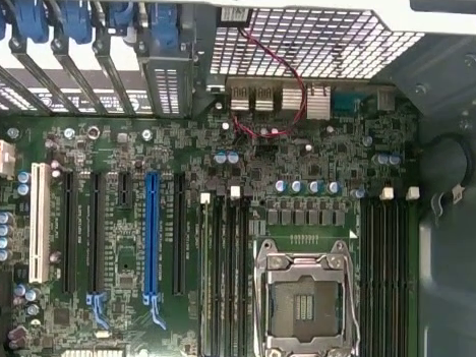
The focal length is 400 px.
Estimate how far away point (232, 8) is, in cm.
16.6
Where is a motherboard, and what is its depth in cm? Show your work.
Location: (162, 245)
Edge pixels: (14, 275), (416, 265)
Apparent size = √((416 − 14)² + (275 − 265)²) = 402 px
Physical size ≈ 31.0 cm
Depth = focal length × physical size / apparent size = 400 × 31.0 / 402 = 30.8 cm
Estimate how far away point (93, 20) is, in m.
0.194
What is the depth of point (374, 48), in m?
0.230
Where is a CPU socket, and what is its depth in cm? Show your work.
Location: (304, 306)
Edge pixels: (254, 306), (354, 306)
Apparent size = 354 − 254 = 100 px
Physical size ≈ 7.8 cm
Depth = focal length × physical size / apparent size = 400 × 7.8 / 100 = 31.2 cm
